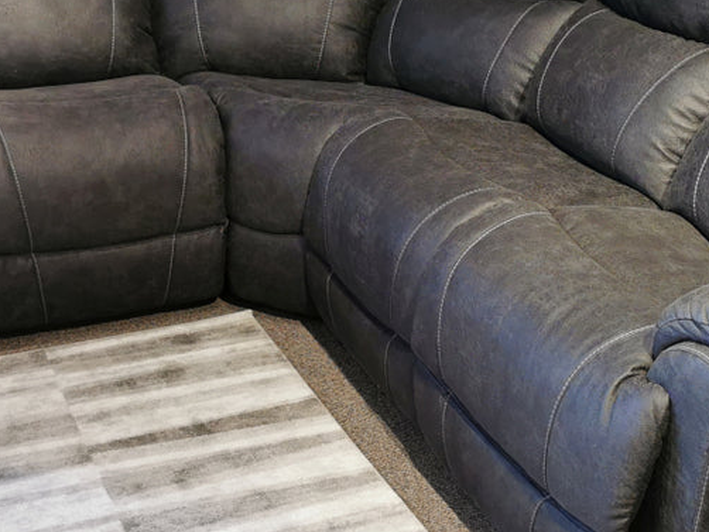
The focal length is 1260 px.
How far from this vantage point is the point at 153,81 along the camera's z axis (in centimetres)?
312

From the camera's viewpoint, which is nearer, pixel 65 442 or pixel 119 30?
pixel 65 442

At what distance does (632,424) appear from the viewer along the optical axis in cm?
181

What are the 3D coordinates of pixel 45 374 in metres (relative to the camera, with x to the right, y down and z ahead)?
(-0.68, 0.24, 2.73)

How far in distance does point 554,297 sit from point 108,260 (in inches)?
46.7

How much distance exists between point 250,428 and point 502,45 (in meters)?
1.11

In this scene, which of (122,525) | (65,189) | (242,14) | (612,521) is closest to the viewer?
(612,521)

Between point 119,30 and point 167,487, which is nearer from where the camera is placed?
point 167,487

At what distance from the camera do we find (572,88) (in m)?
2.77

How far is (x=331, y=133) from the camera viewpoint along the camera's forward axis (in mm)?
2861

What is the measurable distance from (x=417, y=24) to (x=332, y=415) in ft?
3.61

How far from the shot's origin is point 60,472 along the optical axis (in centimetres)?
239

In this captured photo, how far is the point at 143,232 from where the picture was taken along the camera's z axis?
286 centimetres

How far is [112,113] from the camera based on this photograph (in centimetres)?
283

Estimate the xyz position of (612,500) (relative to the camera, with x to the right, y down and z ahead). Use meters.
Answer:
(0.37, 0.34, 1.85)

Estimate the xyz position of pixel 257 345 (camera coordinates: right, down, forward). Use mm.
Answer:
(-223, 180, 2884)

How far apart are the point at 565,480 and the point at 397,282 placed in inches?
24.5

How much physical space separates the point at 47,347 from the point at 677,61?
151cm

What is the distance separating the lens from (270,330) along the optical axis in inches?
117

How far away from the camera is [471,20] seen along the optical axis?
3069 millimetres

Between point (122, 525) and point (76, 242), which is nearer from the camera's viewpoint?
point (122, 525)

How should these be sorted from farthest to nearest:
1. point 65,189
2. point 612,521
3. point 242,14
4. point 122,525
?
1. point 242,14
2. point 65,189
3. point 122,525
4. point 612,521

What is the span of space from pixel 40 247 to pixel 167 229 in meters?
0.29
